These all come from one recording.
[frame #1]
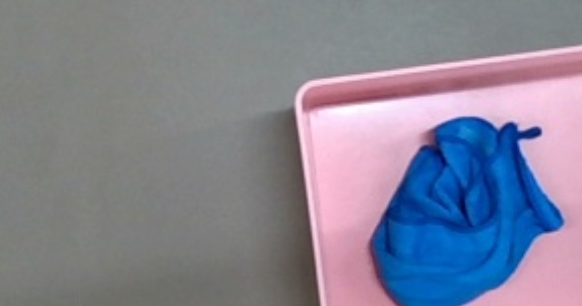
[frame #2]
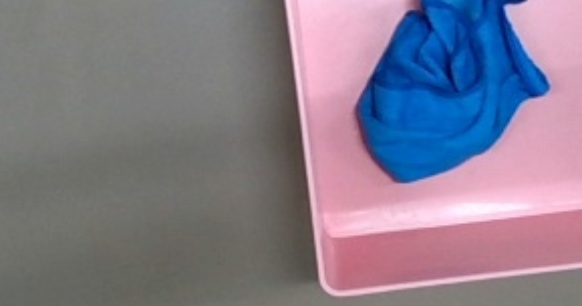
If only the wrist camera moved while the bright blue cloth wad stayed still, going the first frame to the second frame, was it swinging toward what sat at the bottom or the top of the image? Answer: The bottom.
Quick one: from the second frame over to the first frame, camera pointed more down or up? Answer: Up.
